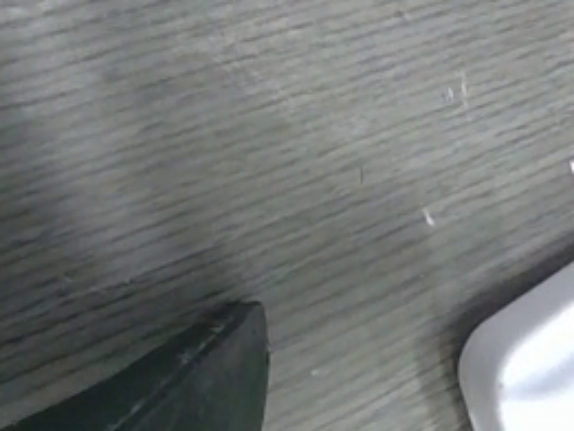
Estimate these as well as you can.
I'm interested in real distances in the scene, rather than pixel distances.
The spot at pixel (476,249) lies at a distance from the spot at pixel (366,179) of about 2.9 centimetres.
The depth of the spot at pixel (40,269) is 13.9 centimetres.
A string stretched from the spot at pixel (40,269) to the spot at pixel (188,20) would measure 4.0 centimetres.
